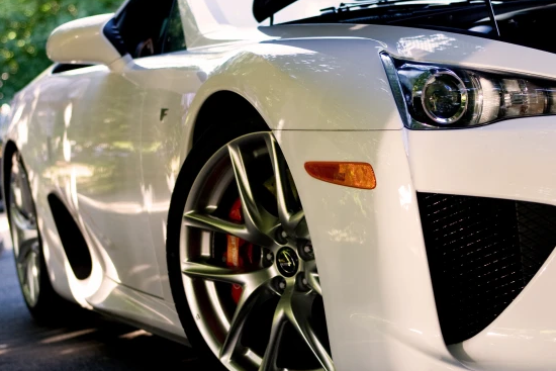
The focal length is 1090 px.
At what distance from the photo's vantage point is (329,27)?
10.2 feet

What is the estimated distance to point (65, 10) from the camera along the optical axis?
59.6 ft

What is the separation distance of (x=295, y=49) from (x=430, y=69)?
49 centimetres

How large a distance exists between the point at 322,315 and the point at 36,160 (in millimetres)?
2271

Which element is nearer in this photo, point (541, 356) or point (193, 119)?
point (541, 356)

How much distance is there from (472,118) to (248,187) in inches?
32.4

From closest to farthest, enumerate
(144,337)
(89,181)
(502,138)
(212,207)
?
(502,138), (212,207), (89,181), (144,337)

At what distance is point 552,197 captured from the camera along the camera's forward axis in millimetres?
2326

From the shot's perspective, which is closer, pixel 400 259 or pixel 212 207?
pixel 400 259

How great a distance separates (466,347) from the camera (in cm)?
248

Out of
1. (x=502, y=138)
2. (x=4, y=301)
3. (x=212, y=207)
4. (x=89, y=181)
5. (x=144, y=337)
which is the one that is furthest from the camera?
(x=4, y=301)

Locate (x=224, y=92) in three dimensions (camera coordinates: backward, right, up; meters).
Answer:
(-3.16, -0.15, 0.27)

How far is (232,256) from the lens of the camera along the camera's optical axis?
3346 mm

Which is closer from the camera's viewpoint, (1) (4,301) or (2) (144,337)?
(2) (144,337)

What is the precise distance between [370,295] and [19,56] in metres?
16.9

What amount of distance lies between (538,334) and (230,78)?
115 cm

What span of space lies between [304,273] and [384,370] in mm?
457

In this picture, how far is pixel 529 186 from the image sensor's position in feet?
7.69

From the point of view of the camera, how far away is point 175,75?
3.51 meters

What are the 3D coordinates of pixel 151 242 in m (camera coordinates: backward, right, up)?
(-3.65, -0.42, -0.19)

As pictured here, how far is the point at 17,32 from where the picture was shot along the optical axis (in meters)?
18.6

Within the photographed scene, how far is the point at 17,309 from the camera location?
5.89 metres

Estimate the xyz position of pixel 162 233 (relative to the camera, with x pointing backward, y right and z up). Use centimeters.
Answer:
(-353, -37, -15)
